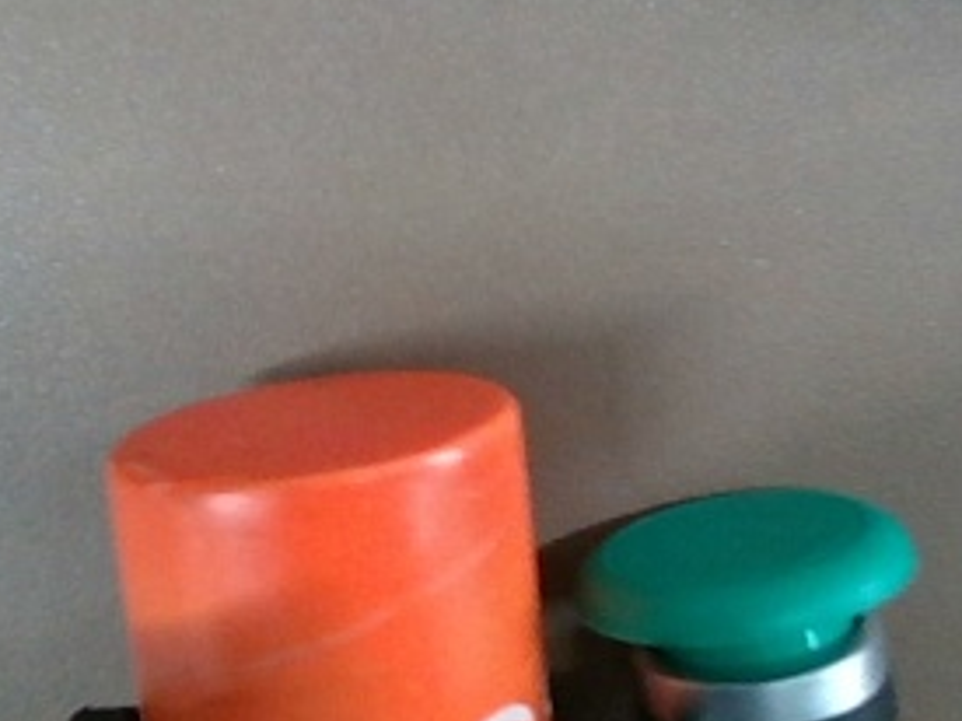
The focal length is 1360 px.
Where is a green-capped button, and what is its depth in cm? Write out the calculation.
Position in the image: (746, 586)
Edge pixels: (582, 586), (904, 586)
Size in the image = 904 − 582 = 322 px
True size ≈ 3.7 cm
Distance from the camera = focal length × true size ÷ size in the image = 1360 × 3.7 ÷ 322 = 15.6 cm
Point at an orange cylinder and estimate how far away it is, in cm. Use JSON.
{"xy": [327, 533], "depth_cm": 13.1}
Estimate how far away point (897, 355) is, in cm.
16.9
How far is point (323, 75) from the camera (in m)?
0.17
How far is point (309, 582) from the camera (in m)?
0.13
